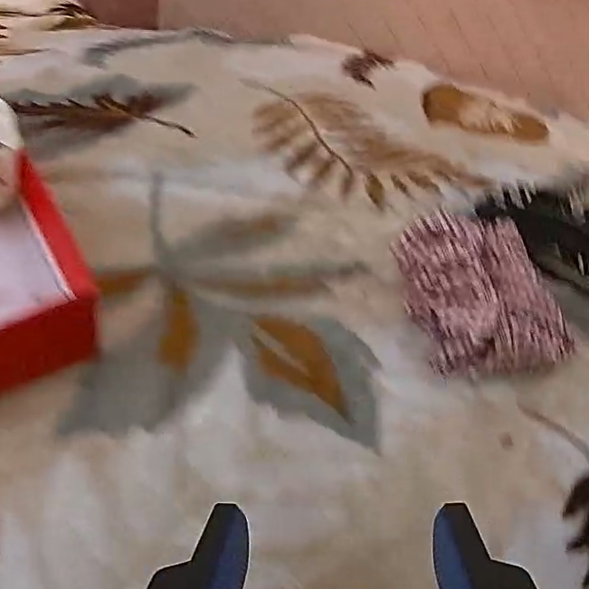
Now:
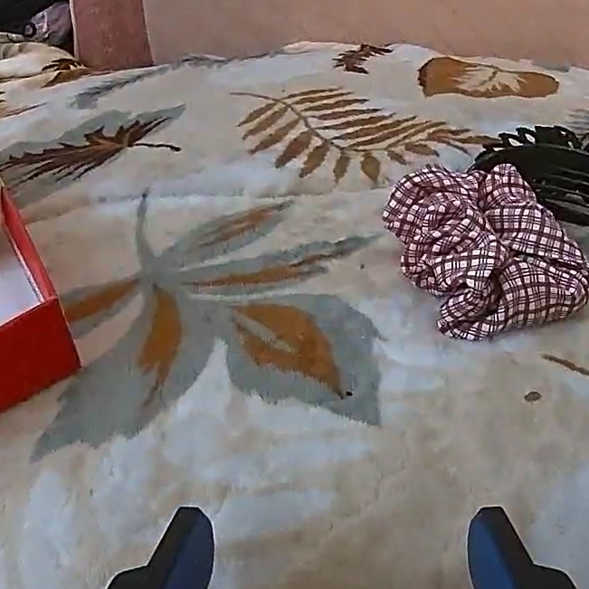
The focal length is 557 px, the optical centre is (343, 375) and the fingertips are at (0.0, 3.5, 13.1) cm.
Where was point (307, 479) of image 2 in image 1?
[318, 495]
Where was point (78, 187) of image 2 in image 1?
[90, 156]
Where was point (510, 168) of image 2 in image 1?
[510, 225]
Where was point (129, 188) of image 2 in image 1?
[143, 168]
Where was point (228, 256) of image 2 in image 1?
[239, 260]
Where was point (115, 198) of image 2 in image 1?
[129, 176]
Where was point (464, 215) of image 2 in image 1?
[467, 265]
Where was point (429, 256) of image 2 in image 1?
[433, 298]
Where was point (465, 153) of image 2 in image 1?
[464, 194]
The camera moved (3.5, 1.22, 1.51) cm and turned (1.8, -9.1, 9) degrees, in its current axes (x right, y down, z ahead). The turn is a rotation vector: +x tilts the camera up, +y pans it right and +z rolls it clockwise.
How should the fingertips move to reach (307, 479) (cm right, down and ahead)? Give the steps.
Same point in image 1: (318, 495)
Lens distortion: small
Without the rotation = (318, 495) rotated by (-1.8, 9.1, -9) degrees = (427, 510)
Parallax in x = 427 - 307 = 120 px
Pixels from centre = 427 - 343 = 84 px
Depth = (focal length * move right - pixels from centre * move ahead) / parallax = (557 * 3.5 - 84 * 1.51) / 120 = (1949.5 - 126.84) / 120 = 1822.66 / 120 = 15.2 cm
Right of the camera = (x - centre x) * depth / focal length = (307 - 343) * 15.2 / 557 = -1.0 cm
Down from the camera = (y - centre y) * depth / focal length = (479 - 375) * 15.2 / 557 = 2.8 cm
From the fingertips = (right, down, depth) - fingertips = (-1.0, 2.8, 15.2) - (0.0, 3.5, 13.1) = (-1.0, -0.7, 2.1) cm
Between the fingers? no
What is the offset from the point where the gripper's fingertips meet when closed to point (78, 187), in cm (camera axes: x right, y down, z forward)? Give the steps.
Same point in image 1: (90, 156)
Lens distortion: noticeable, but triangulation still works here
Without the rotation = (90, 156) rotated by (-1.8, 9.1, -9) degrees = (165, 221)
Parallax in x = 165 - 78 = 87 px
Pixels from centre = 165 - 343 = -178 px
Depth = (focal length * move right - pixels from centre * move ahead) / parallax = (557 * 3.5 - (-178) * 1.51) / 87 = (1949.5 - (-268.78)) / 87 = 2218.28 / 87 = 25.5 cm
Right of the camera: about -13.8 cm
Down from the camera: about -9.8 cm
From the fingertips = (right, down, depth) - fingertips = (-13.8, -9.8, 25.5) - (0.0, 3.5, 13.1) = (-13.8, -13.3, 12.4) cm
Between the fingers? no
